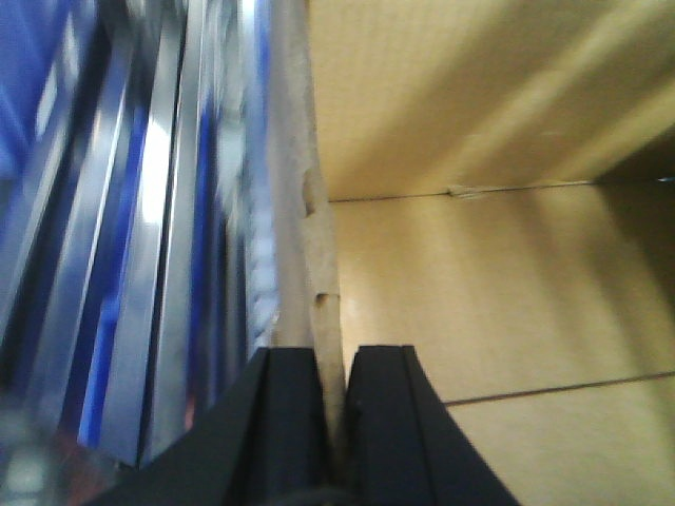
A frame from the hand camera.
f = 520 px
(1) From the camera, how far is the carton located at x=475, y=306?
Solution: 32.3 centimetres
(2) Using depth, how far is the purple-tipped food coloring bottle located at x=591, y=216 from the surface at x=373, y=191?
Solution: Not found
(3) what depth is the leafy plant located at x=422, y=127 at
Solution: Leafy plant not found
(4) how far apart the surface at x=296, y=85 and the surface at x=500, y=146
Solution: 23.3 centimetres
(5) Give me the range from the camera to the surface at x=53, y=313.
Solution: 38.5 centimetres
